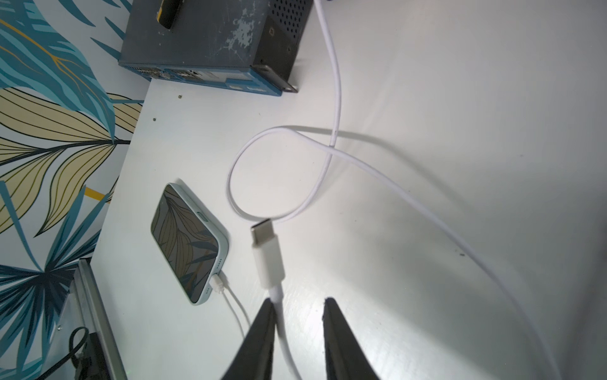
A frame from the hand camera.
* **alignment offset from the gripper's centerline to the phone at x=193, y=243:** Left 4.7 in and down 2.8 in.
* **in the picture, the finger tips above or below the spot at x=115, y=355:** Above.
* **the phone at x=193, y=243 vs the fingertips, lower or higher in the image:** Higher.
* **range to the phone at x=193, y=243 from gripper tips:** 7.3 in.
